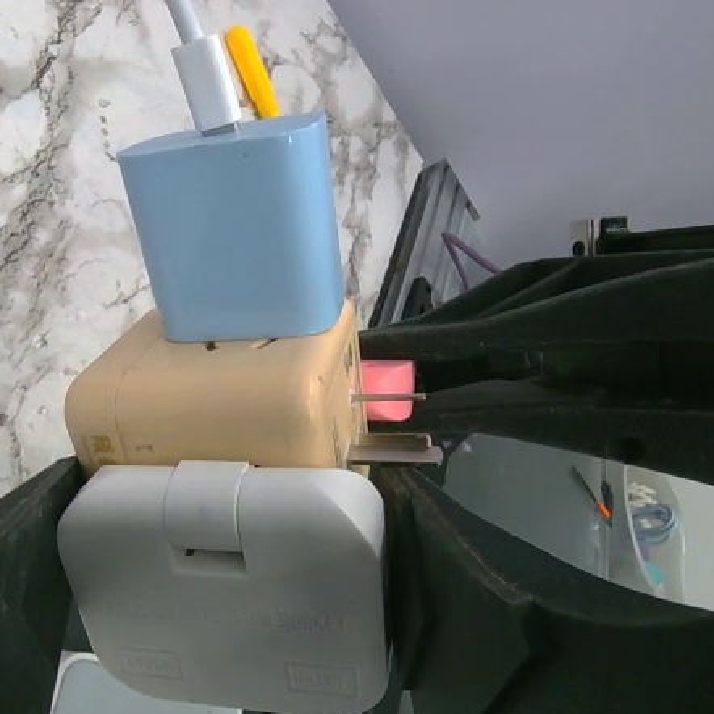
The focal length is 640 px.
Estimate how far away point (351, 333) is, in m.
0.15
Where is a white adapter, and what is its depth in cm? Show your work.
Position in the image: (228, 580)
Edges: (73, 590), (383, 590)
Span in the image = 383 - 73 = 310 px
Physical span ≈ 6.3 cm
Distance from the camera = focal length · physical span / span in the image = 640 · 6.3 / 310 = 13.0 cm
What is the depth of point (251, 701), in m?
0.13
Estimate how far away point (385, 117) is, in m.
0.69
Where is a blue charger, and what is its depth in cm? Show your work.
Position in the image: (235, 217)
Edges: (221, 134), (252, 338)
Span in the image = √((252 - 221)² + (338 - 134)²) = 206 px
Physical span ≈ 4.1 cm
Distance from the camera = focal length · physical span / span in the image = 640 · 4.1 / 206 = 12.7 cm
